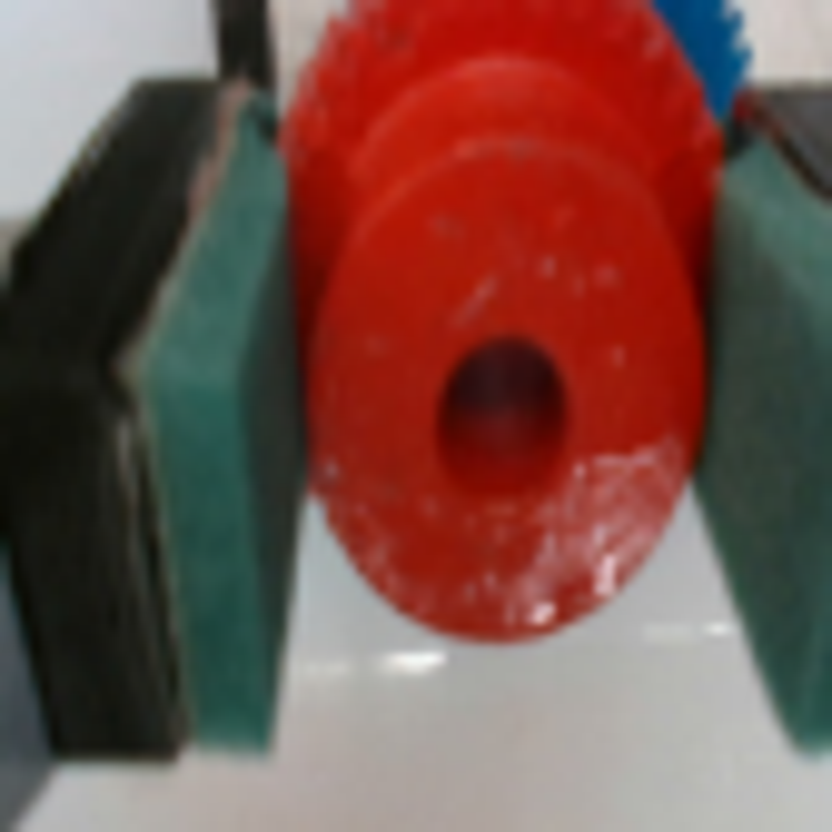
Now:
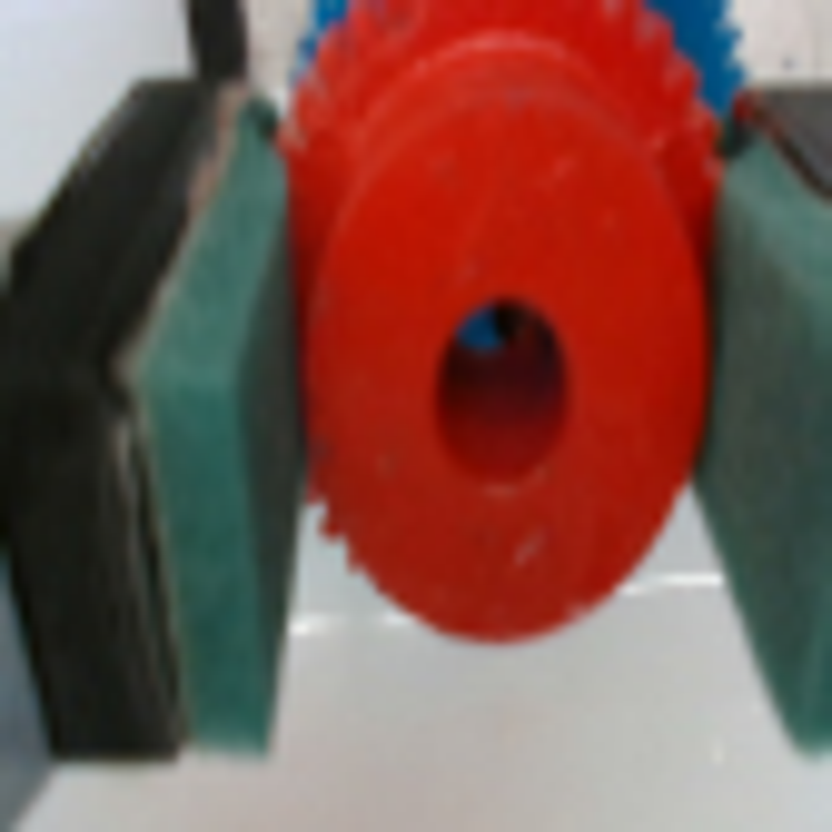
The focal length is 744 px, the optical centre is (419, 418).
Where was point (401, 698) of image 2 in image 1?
[424, 718]
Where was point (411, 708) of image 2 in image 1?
[434, 727]
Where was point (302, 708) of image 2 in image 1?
[324, 730]
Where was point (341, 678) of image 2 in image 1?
[364, 700]
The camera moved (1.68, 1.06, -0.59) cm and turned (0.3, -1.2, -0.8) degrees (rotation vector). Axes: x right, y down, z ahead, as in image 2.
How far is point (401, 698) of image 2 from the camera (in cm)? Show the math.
In image 1: (424, 718)
Lens distortion: too large to triangulate
Depth ≈ 35.8 cm
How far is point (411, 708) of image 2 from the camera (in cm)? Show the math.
In image 1: (434, 727)
Lens distortion: too large to triangulate
Depth ≈ 35.8 cm
